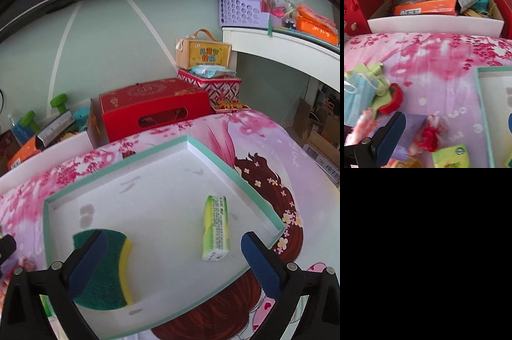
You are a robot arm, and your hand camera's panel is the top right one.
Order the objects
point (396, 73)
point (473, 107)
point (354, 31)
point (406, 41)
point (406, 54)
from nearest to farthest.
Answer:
1. point (473, 107)
2. point (396, 73)
3. point (406, 54)
4. point (406, 41)
5. point (354, 31)

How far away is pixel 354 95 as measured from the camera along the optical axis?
0.624 feet

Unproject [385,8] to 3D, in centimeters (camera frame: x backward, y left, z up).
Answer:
(-43.5, 18.0, 28.2)

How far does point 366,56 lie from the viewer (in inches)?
12.04

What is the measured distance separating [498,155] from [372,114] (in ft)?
0.652

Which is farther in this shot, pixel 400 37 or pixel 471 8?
pixel 471 8

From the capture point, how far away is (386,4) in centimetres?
43.4

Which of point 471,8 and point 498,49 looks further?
point 471,8

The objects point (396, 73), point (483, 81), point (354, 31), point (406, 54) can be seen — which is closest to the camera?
point (483, 81)

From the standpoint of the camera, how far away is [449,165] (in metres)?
0.147

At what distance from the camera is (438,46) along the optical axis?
0.296m

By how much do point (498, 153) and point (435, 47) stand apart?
25.2 cm

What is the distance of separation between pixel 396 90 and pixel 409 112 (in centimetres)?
4.3

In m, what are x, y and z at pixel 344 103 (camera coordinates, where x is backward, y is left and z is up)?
(-0.185, 0.140, -0.033)

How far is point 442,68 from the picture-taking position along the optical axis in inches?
10.28

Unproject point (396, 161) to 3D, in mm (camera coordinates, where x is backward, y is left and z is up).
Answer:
(-145, 45, -98)

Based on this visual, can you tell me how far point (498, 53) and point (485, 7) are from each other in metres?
0.283

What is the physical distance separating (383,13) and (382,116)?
1.284 ft

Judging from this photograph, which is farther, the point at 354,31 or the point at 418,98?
the point at 354,31

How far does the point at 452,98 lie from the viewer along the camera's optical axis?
8.82 inches

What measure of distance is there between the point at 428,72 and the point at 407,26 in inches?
6.89

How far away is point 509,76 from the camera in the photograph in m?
0.228

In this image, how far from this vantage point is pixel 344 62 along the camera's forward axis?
308 millimetres
